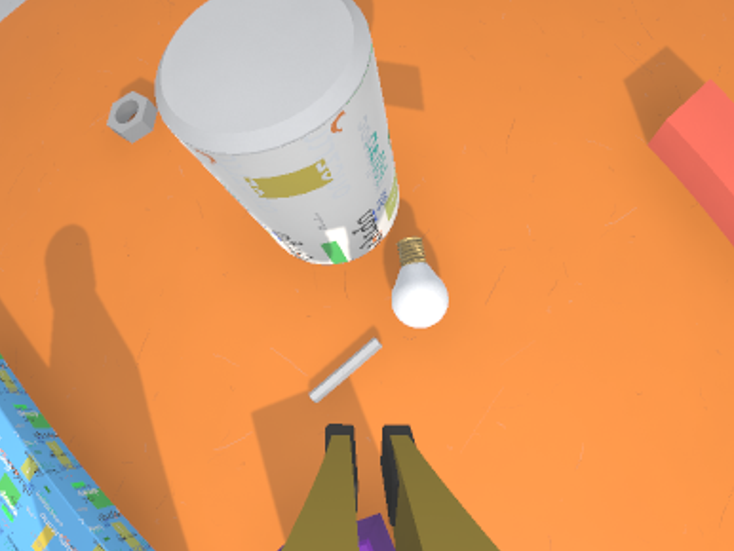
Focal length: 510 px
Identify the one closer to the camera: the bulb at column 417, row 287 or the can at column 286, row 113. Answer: the can
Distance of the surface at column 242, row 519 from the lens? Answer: 21.8 centimeters
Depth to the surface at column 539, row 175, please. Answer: 24.1 centimeters
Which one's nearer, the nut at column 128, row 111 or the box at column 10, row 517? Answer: the box
